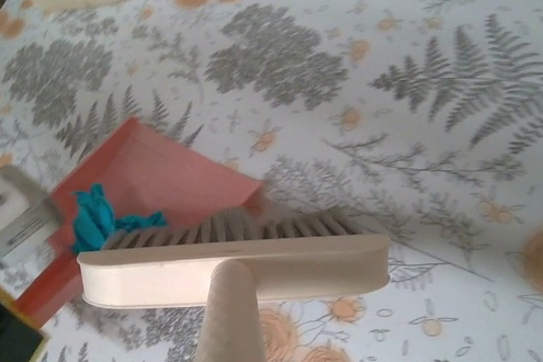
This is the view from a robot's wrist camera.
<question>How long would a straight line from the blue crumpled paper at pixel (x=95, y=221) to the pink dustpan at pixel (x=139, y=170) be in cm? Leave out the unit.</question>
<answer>6.7</answer>
